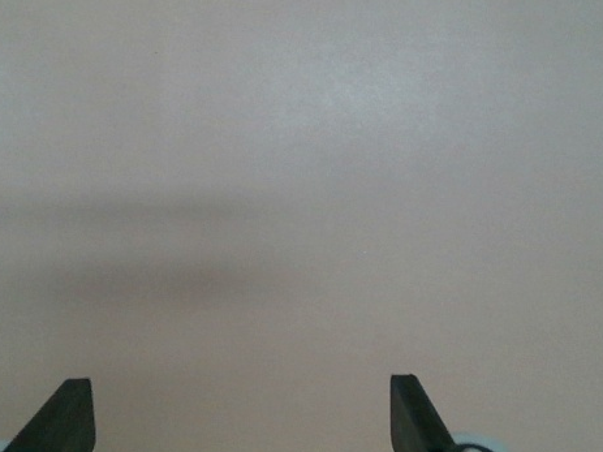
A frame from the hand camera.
Q1. Could you work out the distance between the spot at pixel (512, 448) and the spot at pixel (321, 146)?
A: 33.8 centimetres
B: 47.3 centimetres
A1. B

Q2. Guess how far the spot at pixel (321, 146) is from the lens.
A: 101.4 centimetres
B: 61.1 centimetres
A2. B

Q3. How far off is the spot at pixel (31, 21) from the spot at pixel (377, 162)?
A: 44.7 centimetres
B: 23.5 centimetres
A3. A

Q4. Depth-wise, how much farther is the spot at pixel (512, 448) than the spot at pixel (31, 21)?
A: 12.2 centimetres
B: 26.7 centimetres
A4. A

Q5. Judge whether the spot at pixel (594, 302) lies more than 140 centimetres away from the camera.
A: No
B: Yes
A5. A

